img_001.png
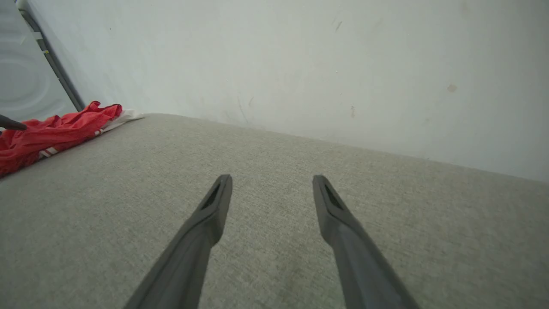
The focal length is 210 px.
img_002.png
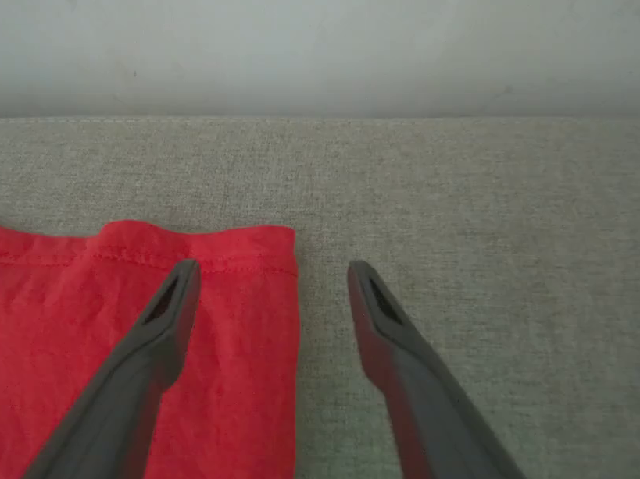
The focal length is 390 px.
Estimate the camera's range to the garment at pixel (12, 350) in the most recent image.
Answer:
0.131 m
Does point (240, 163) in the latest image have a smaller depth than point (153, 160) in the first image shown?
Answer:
Yes
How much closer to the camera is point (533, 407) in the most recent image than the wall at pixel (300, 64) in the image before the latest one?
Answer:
0.217 m
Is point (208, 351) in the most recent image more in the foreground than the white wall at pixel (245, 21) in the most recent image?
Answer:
Yes
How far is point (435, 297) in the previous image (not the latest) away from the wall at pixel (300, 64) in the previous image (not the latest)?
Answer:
0.345 m
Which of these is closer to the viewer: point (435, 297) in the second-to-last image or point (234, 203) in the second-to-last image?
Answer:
Point (435, 297) in the second-to-last image
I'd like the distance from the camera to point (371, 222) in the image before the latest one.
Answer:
0.140 m
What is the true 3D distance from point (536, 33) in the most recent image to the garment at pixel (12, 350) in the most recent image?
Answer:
0.307 m
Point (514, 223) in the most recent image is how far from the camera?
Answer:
0.173 m
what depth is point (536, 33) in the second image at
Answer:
0.231 m
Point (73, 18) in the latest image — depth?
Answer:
0.209 m
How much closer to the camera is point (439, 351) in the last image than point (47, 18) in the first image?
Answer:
0.818 m
